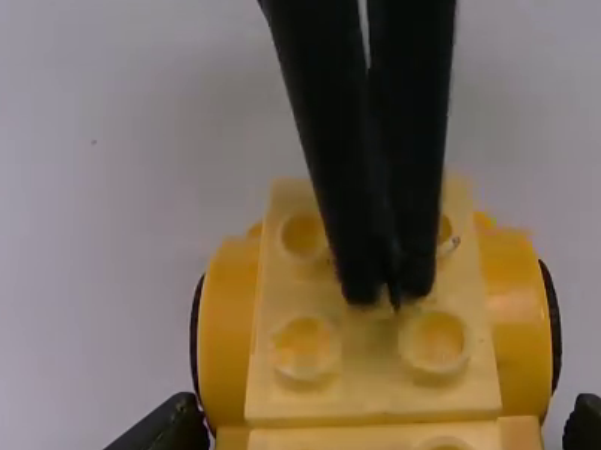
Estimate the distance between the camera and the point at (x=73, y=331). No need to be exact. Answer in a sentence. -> That's 13 centimeters.
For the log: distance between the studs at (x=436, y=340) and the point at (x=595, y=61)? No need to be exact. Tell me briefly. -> Around 13 centimeters.
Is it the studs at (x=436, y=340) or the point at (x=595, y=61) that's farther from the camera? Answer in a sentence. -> The point at (x=595, y=61) is more distant.
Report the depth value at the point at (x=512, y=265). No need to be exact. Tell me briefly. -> 9 centimeters or so.
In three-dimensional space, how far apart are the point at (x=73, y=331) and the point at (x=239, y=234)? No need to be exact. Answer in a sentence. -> They're about 4 centimeters apart.
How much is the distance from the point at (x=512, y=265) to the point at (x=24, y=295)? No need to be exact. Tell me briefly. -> 11 centimeters
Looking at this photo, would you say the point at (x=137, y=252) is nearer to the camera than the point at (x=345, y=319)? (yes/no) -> no
